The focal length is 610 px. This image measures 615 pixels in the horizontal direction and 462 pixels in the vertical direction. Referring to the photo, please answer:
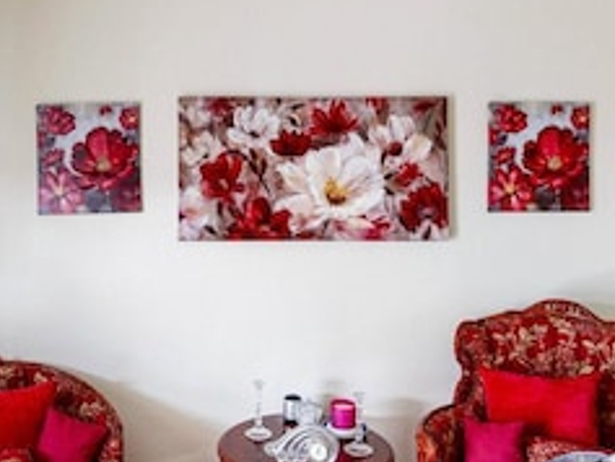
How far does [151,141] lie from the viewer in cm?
301

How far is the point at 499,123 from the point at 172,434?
7.50ft

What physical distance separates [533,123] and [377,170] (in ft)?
2.70

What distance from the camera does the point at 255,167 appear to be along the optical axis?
9.95 feet

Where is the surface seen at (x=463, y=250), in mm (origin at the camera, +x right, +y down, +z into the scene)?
(754, 108, 3181)

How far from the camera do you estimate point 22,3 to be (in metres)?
2.96

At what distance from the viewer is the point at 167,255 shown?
9.85ft

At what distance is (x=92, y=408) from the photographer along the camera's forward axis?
2.52 metres

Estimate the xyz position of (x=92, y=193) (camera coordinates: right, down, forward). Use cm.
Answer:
(-110, -19, 294)

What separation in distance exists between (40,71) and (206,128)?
885 mm

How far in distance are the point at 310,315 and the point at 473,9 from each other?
1748mm

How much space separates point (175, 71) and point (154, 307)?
47.0 inches

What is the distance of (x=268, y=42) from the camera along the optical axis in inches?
122

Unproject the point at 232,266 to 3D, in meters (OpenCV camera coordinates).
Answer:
(-0.41, 0.18, 3.04)

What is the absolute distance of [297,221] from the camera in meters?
3.05

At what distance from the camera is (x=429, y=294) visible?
316cm

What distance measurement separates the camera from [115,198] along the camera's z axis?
2953 millimetres

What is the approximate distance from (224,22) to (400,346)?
187 centimetres
